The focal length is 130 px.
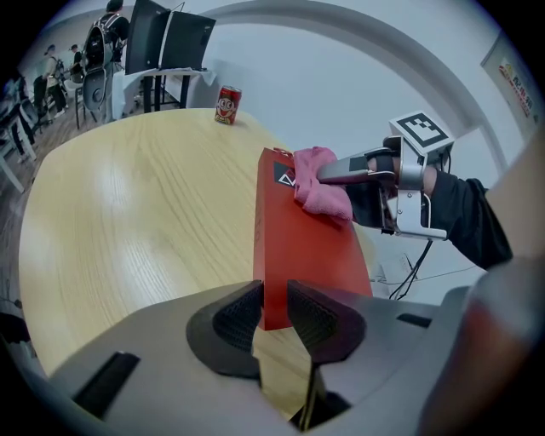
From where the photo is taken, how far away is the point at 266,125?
0.910m

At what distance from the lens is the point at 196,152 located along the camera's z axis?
0.184 m

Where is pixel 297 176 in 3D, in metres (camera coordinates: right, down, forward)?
(0.038, -0.062, 0.191)

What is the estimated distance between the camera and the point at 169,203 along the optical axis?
0.412 feet

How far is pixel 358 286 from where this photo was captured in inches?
5.10

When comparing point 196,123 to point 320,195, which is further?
point 196,123

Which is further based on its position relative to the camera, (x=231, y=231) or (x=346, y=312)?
(x=231, y=231)

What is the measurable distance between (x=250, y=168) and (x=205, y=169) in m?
0.078

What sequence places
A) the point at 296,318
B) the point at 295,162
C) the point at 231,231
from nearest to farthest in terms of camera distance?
1. the point at 296,318
2. the point at 231,231
3. the point at 295,162

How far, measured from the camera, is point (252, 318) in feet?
0.269

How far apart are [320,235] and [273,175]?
0.338 ft

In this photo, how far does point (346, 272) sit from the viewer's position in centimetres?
13.2

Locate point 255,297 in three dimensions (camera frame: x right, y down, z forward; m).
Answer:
(-0.014, 0.063, 0.089)

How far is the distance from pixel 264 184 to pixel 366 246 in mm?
279

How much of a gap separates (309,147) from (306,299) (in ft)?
3.069

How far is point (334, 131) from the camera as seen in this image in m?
0.664

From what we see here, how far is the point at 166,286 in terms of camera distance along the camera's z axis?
86 millimetres

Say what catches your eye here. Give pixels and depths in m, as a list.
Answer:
- red book (310, 243): 0.135 m
